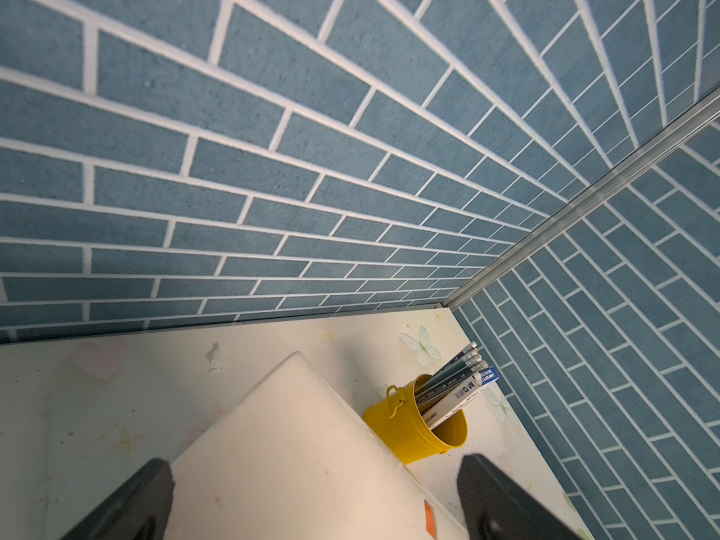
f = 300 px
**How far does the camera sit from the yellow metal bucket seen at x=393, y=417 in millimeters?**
roughly 414 mm

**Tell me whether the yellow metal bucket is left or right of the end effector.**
right

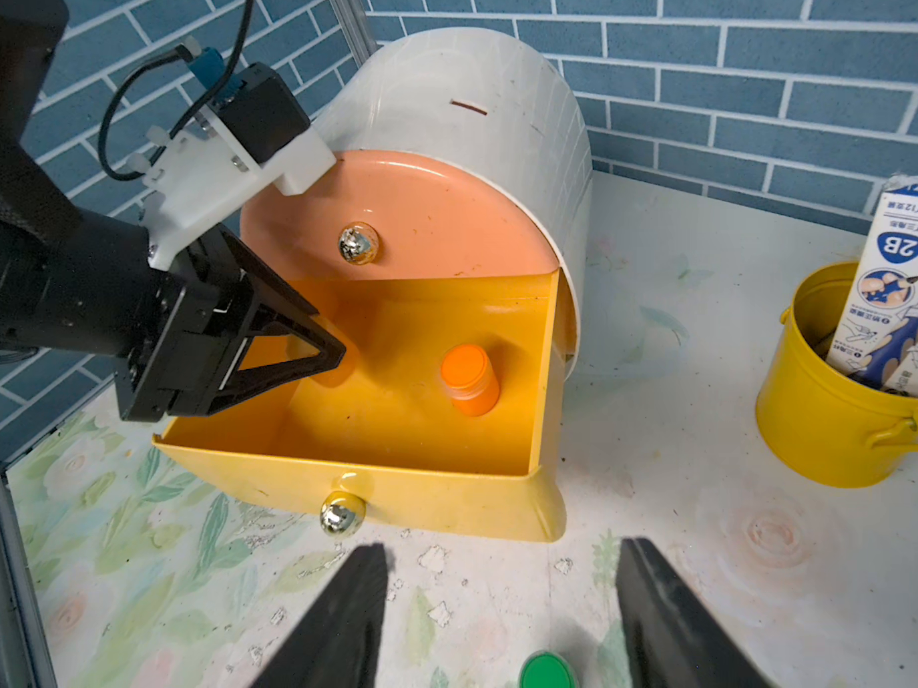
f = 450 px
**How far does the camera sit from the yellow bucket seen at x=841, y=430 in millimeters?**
roughly 273 mm

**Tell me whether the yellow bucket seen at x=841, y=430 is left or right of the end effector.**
right

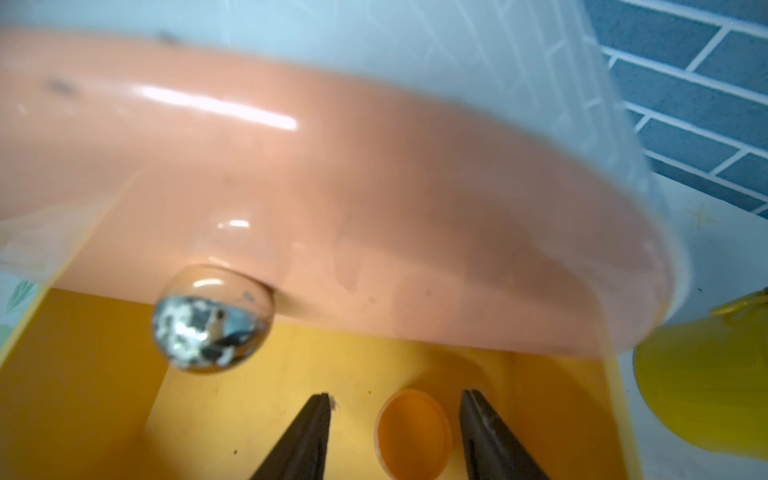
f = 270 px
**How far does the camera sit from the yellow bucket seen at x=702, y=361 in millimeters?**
roughly 189 mm

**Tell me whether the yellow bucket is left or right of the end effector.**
right

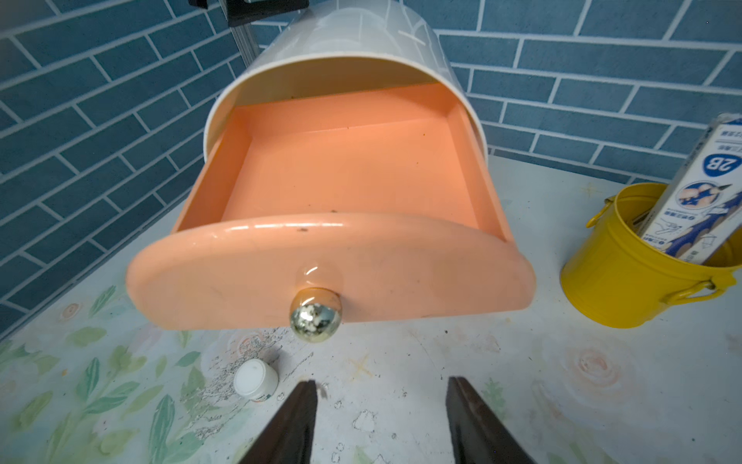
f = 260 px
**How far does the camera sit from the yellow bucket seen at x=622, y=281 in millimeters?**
roughly 250 mm

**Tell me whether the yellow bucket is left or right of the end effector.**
right

